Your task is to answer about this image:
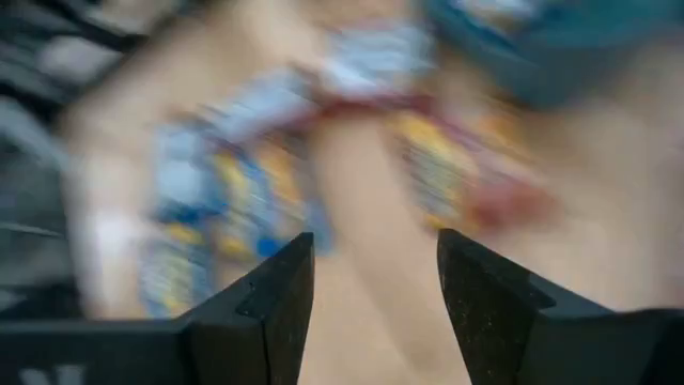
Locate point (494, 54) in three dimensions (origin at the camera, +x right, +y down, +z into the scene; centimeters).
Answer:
(14.4, -13.2, 32.6)

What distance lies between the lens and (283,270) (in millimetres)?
78

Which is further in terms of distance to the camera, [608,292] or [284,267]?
[608,292]

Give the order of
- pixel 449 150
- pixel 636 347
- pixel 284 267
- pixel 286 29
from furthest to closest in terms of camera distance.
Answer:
pixel 286 29, pixel 449 150, pixel 284 267, pixel 636 347

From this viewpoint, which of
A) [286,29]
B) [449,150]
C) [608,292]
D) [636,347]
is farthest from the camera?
[286,29]

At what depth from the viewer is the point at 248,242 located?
391mm

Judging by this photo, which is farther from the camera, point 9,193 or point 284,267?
point 9,193

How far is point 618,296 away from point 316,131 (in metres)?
0.321

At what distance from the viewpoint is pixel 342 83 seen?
1.353 feet

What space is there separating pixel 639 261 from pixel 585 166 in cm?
8.6

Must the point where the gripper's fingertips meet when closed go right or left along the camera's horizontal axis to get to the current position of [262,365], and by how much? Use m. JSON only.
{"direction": "left", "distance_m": 0.024}

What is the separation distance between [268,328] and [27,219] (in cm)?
66.5

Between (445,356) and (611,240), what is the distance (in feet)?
0.544

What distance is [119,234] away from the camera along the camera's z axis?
0.466 m

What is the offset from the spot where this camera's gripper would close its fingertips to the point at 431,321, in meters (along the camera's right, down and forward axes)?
(0.067, 0.094, 0.194)

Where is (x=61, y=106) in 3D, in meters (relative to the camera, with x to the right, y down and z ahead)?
(-0.489, -0.151, 0.596)

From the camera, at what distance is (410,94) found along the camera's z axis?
381 millimetres

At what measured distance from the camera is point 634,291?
0.860 ft

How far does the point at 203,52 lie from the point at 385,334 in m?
0.471

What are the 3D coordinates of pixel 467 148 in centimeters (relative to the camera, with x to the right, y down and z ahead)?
(12.3, -4.5, 34.0)

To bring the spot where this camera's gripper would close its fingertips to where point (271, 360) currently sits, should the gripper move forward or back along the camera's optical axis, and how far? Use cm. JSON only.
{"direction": "back", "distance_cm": 4.6}

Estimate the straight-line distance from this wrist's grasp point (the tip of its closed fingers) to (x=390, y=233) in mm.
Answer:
235

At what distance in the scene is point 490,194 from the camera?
32.1 cm

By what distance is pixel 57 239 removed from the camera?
50.2 centimetres

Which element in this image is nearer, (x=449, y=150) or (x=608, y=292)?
(x=608, y=292)

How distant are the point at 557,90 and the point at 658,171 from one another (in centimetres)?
10.4

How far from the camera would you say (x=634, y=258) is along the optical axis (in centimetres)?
26.8
